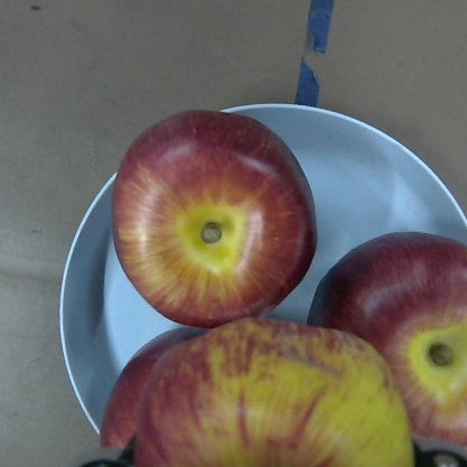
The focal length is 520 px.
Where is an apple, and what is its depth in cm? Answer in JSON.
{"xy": [274, 417], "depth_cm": 10.6}
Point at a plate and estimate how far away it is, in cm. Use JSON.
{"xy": [370, 187], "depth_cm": 22.6}
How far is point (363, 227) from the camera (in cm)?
23.1
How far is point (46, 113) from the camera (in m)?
0.236
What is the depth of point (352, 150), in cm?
21.9
